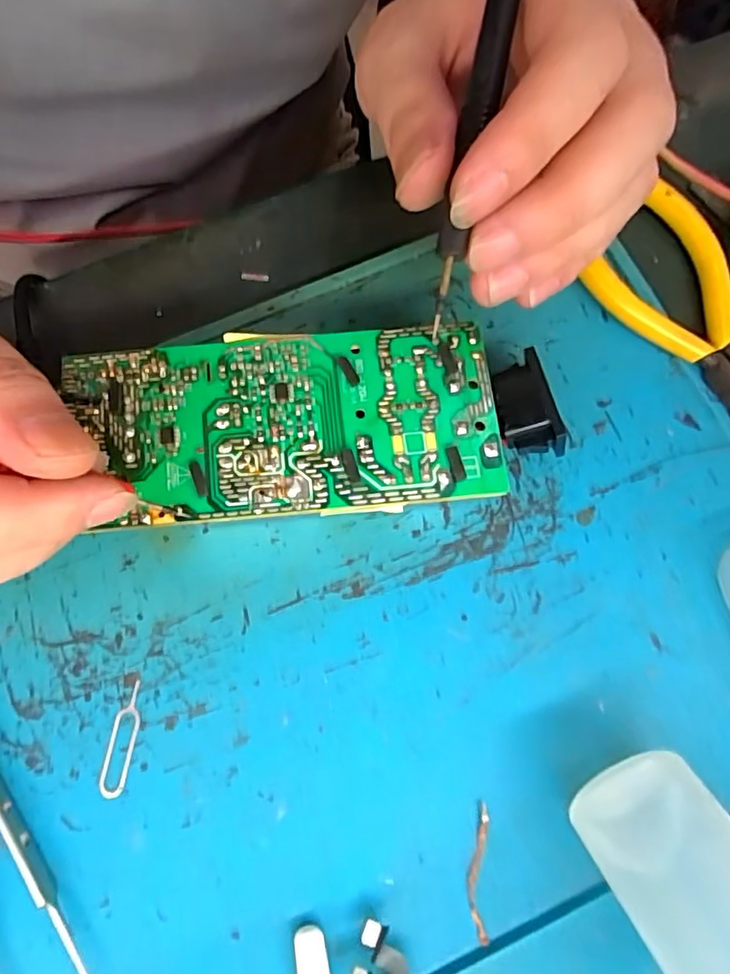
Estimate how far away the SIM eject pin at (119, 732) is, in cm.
17.9
